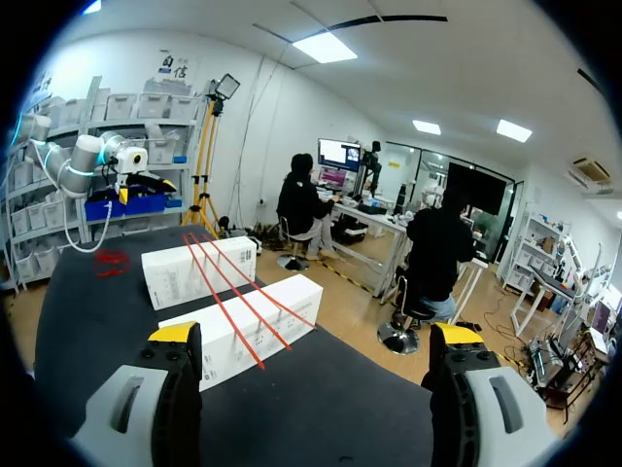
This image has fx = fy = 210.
Point (403,93) appears at a camera distance of 2.50m.
The difference in camera distance, point (327,178) minus point (183,196), is 0.66m.
Along the camera's viewing axis, point (264,229) is 2.85m out.
Judging by eye, point (288,254) is 2.48m from the camera.
The camera sees point (150,267) at a depth of 0.29m.
The z-distance from the camera to point (230,138) is 2.25m.
